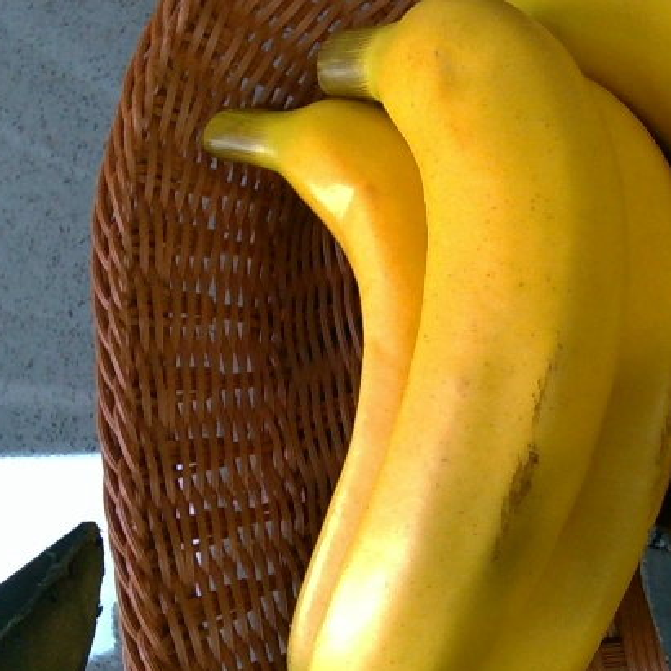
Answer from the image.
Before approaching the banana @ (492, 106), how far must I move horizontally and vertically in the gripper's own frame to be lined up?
2.4cm to the right, 5.6cm up
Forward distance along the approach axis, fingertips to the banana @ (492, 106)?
5.8cm
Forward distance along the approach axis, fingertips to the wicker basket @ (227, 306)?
13.3cm
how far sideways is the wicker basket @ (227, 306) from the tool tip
4.0cm to the left
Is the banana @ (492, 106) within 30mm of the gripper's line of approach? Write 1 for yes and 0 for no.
0
